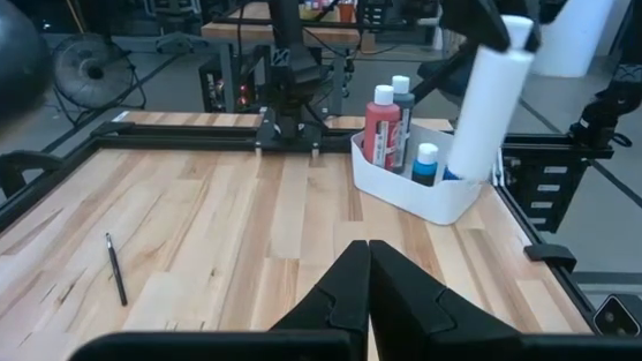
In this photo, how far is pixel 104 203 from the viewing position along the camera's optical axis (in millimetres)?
580

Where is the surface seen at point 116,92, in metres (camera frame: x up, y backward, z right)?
(0.716, -3.161, -1.670)

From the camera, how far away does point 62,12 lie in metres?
4.027

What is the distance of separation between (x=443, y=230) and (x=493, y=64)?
26.1 centimetres

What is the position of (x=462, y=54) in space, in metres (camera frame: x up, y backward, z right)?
(0.212, -0.624, 0.240)

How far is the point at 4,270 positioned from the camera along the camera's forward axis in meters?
0.457

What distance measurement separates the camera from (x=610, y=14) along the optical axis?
147.12 inches

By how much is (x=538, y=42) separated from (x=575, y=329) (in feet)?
0.984

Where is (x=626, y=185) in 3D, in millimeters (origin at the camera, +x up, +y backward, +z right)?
(-29, -2254, 1945)

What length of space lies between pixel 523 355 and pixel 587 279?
1.972 m

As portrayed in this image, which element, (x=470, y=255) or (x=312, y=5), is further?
(x=312, y=5)

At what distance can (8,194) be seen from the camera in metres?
0.640

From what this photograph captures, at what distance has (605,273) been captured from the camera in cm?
159.7

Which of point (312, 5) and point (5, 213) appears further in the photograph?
point (312, 5)

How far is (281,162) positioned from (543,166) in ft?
1.698

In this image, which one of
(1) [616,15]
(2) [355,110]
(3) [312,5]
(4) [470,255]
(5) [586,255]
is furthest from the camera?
(1) [616,15]

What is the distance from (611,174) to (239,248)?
9.089 feet

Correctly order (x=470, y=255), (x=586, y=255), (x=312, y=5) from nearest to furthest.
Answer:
(x=470, y=255) < (x=586, y=255) < (x=312, y=5)

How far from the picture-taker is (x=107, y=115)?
3.103 m

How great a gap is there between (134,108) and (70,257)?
3037 mm

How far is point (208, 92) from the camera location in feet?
8.605

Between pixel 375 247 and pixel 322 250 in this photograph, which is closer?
pixel 375 247

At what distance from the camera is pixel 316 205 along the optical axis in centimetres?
57.8
